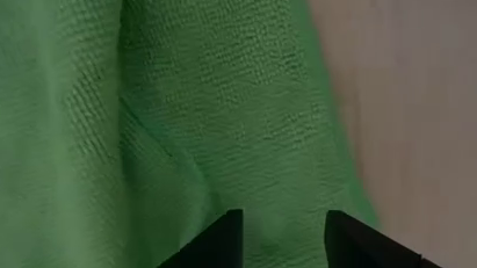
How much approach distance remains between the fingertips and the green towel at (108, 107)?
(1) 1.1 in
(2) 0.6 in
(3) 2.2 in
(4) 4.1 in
2
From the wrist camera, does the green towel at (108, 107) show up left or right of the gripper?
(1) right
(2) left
2
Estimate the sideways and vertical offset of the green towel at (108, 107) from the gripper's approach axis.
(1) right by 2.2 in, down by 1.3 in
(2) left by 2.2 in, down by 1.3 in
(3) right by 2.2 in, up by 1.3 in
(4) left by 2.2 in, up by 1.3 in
4
